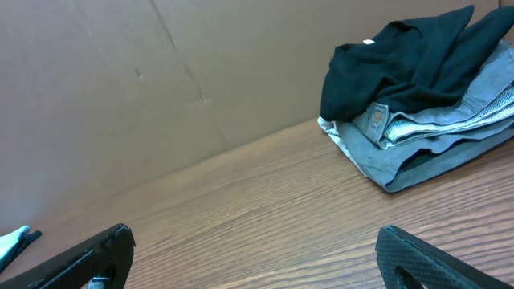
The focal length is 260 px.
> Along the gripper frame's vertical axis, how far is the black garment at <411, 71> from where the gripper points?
0.012 metres up
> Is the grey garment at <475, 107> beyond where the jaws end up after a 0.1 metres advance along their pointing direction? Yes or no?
Yes
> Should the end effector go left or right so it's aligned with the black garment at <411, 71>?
Right
